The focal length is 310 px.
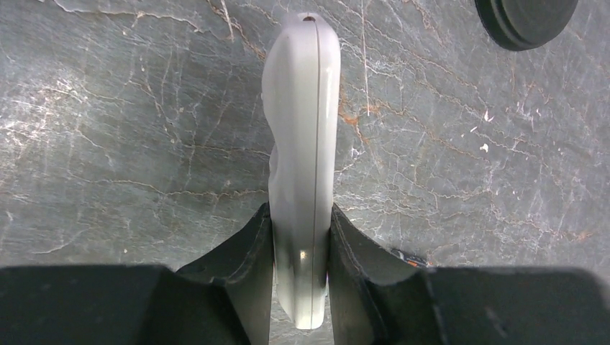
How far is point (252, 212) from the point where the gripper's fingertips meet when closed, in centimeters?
3.0

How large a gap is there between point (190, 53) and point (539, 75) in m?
0.287

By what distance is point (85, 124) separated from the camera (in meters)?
0.126

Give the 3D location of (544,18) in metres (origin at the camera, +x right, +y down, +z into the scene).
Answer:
(0.180, -0.115, 0.229)

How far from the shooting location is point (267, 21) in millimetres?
152

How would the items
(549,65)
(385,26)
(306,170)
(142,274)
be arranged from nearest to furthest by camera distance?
(142,274) < (306,170) < (385,26) < (549,65)

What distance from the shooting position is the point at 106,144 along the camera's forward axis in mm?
130

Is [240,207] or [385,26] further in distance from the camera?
[385,26]

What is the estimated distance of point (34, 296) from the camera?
3.2cm

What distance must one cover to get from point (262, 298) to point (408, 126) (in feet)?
0.510

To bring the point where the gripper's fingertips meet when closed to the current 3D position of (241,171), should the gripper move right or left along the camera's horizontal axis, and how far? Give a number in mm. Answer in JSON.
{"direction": "left", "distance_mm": 30}

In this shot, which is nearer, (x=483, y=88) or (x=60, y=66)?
(x=60, y=66)

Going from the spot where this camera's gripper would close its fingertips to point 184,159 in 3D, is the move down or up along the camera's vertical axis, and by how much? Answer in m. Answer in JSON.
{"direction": "up", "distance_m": 0.023}

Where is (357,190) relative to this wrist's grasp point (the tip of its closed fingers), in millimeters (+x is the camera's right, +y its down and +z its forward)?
(35, -7, 46)

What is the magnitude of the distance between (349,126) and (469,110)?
109mm

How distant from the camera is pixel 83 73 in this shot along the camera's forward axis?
12.2cm

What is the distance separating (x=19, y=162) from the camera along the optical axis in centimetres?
11.8

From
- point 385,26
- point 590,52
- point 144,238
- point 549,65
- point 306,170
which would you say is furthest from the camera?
point 590,52

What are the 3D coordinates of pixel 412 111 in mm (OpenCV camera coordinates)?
(72, -41, 206)

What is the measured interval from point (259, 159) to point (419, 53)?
0.413 ft

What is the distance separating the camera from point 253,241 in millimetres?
94

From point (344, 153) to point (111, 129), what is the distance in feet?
0.393

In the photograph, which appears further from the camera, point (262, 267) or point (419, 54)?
point (419, 54)

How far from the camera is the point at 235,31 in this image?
14.6 cm

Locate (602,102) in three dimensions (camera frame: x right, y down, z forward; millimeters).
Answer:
(317, -75, 327)

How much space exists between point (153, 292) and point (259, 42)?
14.2 cm

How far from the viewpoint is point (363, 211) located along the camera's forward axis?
7.89 inches
